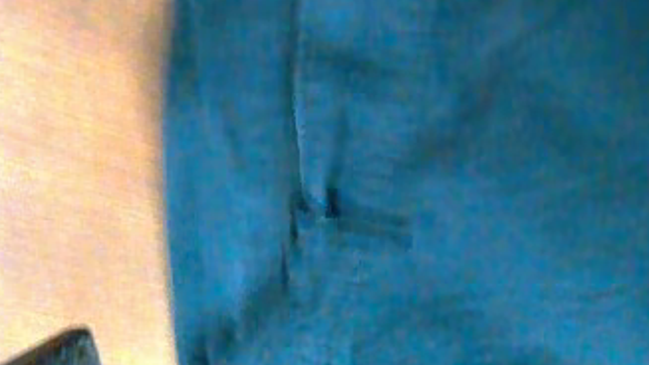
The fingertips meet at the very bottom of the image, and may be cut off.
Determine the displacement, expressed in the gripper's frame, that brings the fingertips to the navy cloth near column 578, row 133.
6.1 centimetres to the right / 3.6 centimetres down / 15.1 centimetres forward
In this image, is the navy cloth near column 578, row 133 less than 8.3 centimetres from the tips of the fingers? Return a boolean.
false
